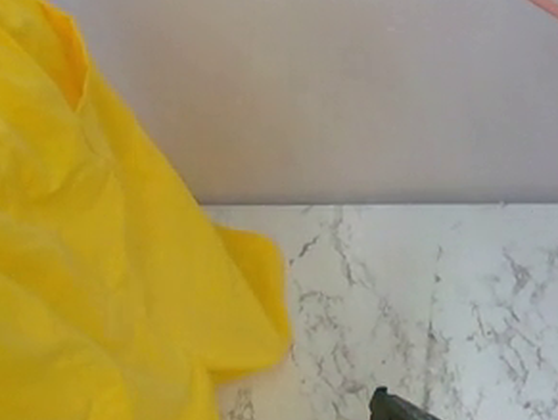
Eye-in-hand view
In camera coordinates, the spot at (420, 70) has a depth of 66.4 cm.
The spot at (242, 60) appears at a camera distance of 68.9 cm.
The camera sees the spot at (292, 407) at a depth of 65.1 cm.
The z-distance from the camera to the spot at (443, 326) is 67.5 cm.
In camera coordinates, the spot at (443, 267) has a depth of 71.8 cm.
